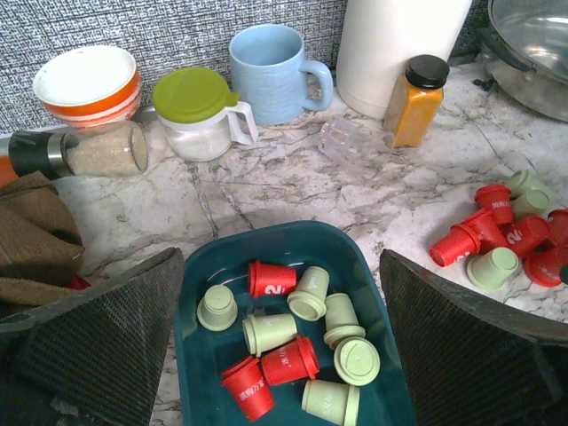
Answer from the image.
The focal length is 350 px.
(1) Could you estimate how far the basket at (348, 258) is from the camera?
Solution: approx. 12.2 in
(2) dist the basket at (348, 258) to the spot at (56, 323)?
Solution: approx. 10.2 in
(3) the spot at (90, 378) vs the spot at (281, 69), which is further away
Solution: the spot at (281, 69)
(4) Work out how far the spot at (449, 268) is from the camera's viewpoint.
Solution: approx. 14.2 in
(5) Compare the depth of the spot at (56, 323) and the spot at (291, 335); which is closer to the camera?
Solution: the spot at (56, 323)
(6) What is the true 3D distance from the spot at (90, 378) to the spot at (328, 163)?
Solution: approx. 14.9 in
(7) Estimate the distance between the camera and the spot at (328, 163).
Solution: approx. 17.0 in
